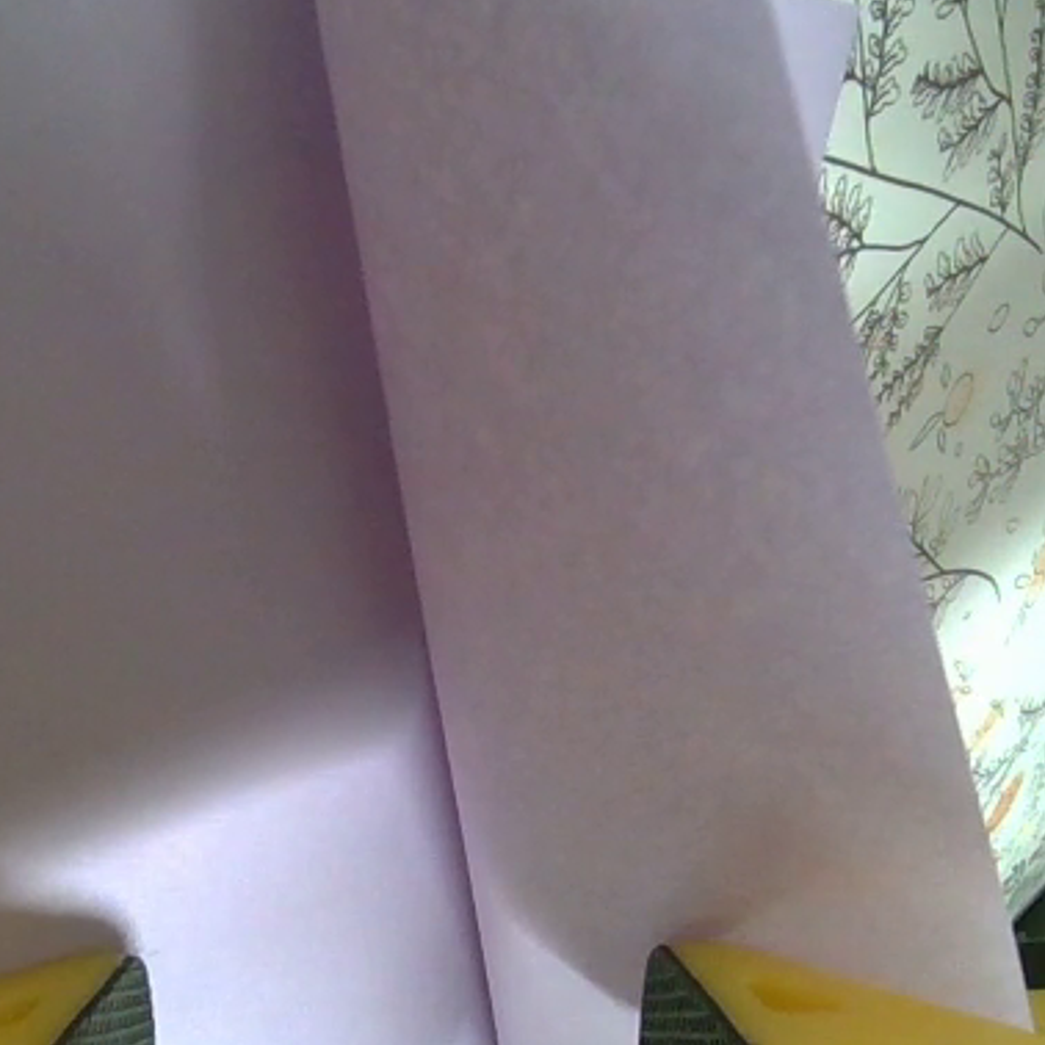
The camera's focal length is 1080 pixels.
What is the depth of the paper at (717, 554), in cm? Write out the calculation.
Physical span ≈ 3.7 cm
Edge pixels: (425, 605), (896, 523)
Apparent span = √((896 - 425)² + (605 - 523)²) = 478 px
Distance = focal length · physical span / apparent span = 1080 · 3.7 / 478 = 8.4 cm
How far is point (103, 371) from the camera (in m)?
0.07
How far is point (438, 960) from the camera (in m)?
0.13
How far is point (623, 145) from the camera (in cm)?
7.0
